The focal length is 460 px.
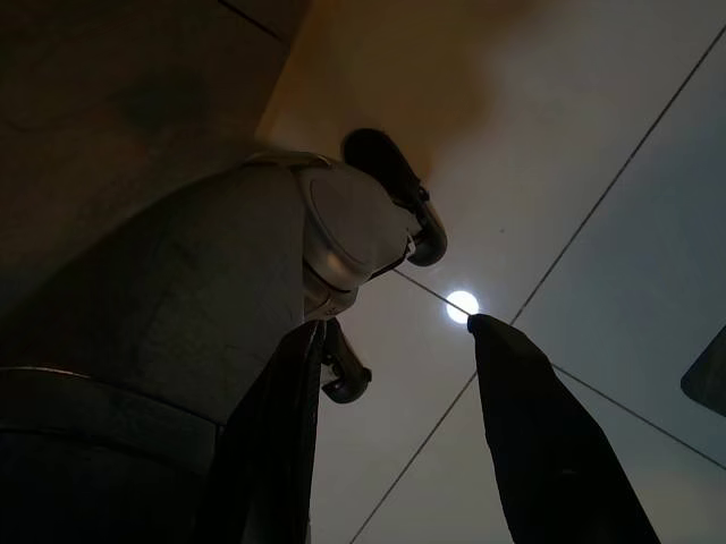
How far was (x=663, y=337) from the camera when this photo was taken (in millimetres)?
566

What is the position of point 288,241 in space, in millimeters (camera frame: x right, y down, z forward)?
(-31, -10, 192)

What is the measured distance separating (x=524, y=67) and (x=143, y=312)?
1.662ft

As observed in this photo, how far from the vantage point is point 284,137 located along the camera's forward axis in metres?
0.591

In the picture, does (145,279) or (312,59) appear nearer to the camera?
(145,279)

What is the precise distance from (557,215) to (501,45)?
0.204 metres

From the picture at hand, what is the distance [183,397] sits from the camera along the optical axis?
0.343ft

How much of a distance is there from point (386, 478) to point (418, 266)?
1.137 ft

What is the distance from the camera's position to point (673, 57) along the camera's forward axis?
18.75 inches

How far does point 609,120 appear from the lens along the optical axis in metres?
0.505

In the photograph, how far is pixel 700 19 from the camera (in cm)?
46.2

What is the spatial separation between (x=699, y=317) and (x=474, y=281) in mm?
267

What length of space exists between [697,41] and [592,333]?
342 millimetres

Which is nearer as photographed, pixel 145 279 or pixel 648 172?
pixel 145 279

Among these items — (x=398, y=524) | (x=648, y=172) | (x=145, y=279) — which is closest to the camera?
(x=145, y=279)

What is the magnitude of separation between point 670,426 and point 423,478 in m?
0.344

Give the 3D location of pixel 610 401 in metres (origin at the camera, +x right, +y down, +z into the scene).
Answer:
(0.330, 0.182, 0.608)

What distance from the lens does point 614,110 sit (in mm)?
501

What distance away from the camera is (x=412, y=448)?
0.683 metres

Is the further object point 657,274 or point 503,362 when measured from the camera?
point 657,274

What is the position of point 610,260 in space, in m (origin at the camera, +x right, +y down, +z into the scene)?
(0.298, -0.006, 0.549)

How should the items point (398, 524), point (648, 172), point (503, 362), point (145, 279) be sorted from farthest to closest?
point (398, 524)
point (648, 172)
point (145, 279)
point (503, 362)

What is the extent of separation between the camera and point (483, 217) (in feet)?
1.858
